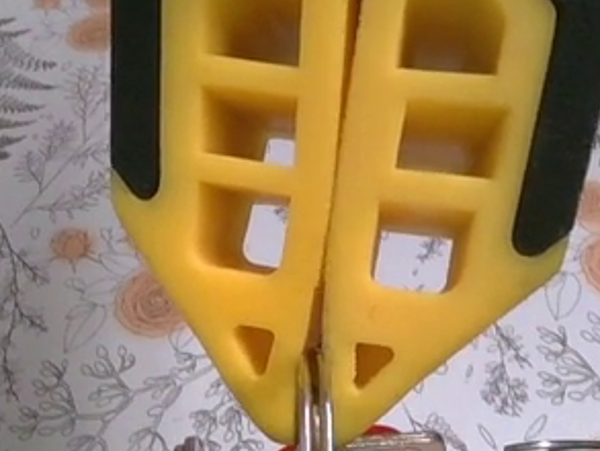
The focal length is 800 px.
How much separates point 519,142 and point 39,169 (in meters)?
0.359

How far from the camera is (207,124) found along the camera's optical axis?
0.298 ft

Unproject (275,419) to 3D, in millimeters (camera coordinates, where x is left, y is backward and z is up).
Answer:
(3, -95, -23)

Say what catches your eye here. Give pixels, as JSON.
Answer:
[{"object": "keyring", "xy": [308, 425]}]

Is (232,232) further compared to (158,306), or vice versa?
(158,306)

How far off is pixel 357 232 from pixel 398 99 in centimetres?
1.5

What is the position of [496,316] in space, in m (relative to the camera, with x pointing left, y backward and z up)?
(-0.022, -0.090, -0.010)

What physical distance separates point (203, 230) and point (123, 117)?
0.016 metres

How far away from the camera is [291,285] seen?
9.1cm

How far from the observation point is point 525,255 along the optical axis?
0.087m

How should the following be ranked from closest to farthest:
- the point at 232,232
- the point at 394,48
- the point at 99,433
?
the point at 394,48 < the point at 232,232 < the point at 99,433

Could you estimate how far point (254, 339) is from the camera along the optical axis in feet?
0.317

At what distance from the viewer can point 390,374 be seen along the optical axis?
0.303 ft

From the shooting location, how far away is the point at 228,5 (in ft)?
0.295

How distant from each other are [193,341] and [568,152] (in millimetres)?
263

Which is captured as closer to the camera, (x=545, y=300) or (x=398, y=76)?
(x=398, y=76)

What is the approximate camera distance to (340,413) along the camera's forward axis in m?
0.094

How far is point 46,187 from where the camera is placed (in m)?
0.397
